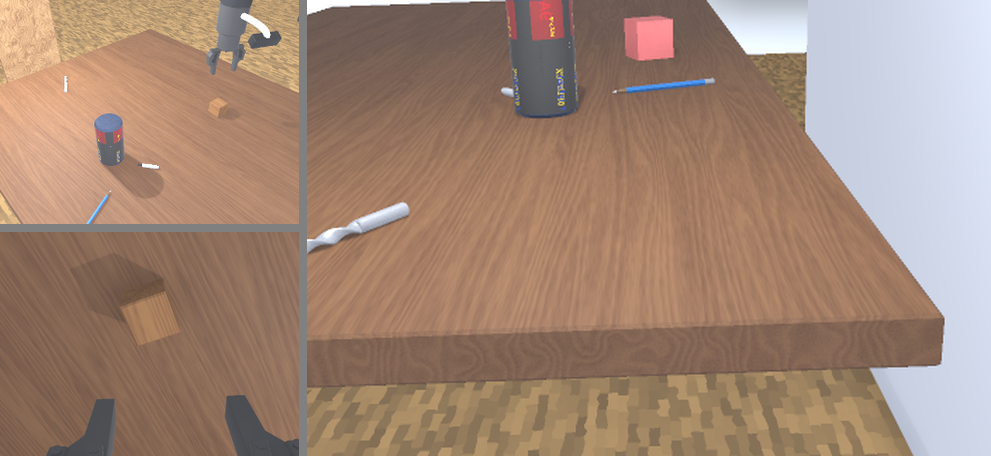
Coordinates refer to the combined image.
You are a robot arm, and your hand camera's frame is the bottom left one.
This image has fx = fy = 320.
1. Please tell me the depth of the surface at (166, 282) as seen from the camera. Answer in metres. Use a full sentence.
The surface at (166, 282) lies at roughly 0.288 metres from the camera.
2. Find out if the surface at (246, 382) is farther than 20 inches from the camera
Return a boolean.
false
